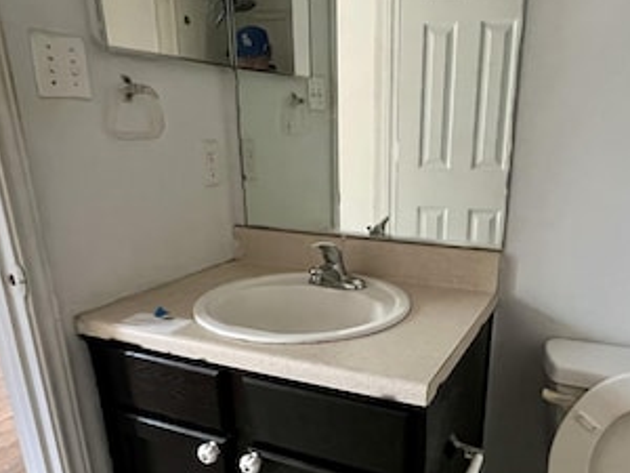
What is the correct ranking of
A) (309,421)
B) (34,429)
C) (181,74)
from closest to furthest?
(309,421), (34,429), (181,74)

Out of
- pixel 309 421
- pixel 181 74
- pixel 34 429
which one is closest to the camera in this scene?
pixel 309 421

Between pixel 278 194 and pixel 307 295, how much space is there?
14.0 inches

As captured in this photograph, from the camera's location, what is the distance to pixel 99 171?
4.17ft

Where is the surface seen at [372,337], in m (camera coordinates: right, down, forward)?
(0.12, 0.20, 1.06)

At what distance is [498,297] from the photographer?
133 cm

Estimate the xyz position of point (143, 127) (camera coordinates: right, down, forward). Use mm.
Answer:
(-375, -230, 1369)

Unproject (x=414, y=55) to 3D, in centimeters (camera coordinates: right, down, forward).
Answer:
(25, -42, 141)

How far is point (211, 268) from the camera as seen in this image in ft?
5.20

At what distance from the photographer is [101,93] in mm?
1278

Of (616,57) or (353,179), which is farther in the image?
(353,179)

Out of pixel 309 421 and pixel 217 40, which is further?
pixel 217 40

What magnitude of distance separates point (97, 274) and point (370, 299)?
1.97ft

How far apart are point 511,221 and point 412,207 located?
0.25 meters

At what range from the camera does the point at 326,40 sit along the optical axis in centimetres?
159

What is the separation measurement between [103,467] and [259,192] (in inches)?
32.1

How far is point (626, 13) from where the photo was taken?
1118 millimetres

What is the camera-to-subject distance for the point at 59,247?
119 centimetres

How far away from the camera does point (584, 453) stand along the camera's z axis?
1.03 meters

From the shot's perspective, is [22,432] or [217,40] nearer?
[22,432]

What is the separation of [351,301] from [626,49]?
77 centimetres

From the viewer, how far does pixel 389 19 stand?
1.44 m

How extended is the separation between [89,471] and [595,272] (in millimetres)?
1224
